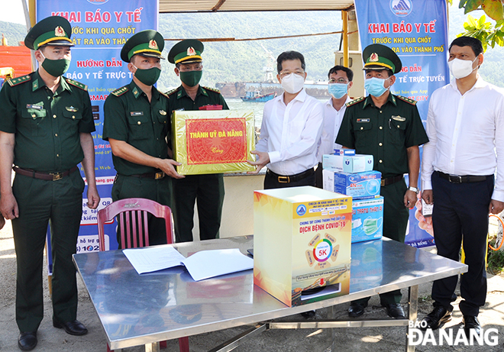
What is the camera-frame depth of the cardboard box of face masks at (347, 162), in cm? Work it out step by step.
Edges: (322, 163), (373, 163)
Real span parallel to the image plane ≈ 26.1 cm
Apparent span = 373 - 322 = 51 px
Focal length ≈ 430 px
Depth = focal length * real span / apparent span = 430 * 26.1 / 51 = 220.1 cm
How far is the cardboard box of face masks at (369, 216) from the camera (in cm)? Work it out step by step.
Edges: (367, 198), (367, 240)
Real span parallel to the image plane ≈ 21.2 cm
Apparent span = 240 - 198 = 42 px
Depth = focal length * real span / apparent span = 430 * 21.2 / 42 = 217.0 cm
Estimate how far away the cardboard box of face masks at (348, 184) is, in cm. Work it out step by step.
Edges: (323, 183), (380, 184)
Real span parallel to the image plane ≈ 29.0 cm
Apparent span = sqrt((380 - 323)^2 + (184 - 183)^2) = 57 px
Depth = focal length * real span / apparent span = 430 * 29.0 / 57 = 218.8 cm
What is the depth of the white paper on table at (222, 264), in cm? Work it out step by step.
Edges: (188, 272), (252, 258)
Real span parallel to the image plane ≈ 27.8 cm
Apparent span = sqrt((252 - 188)^2 + (272 - 258)^2) = 66 px
Depth = focal length * real span / apparent span = 430 * 27.8 / 66 = 181.1 cm
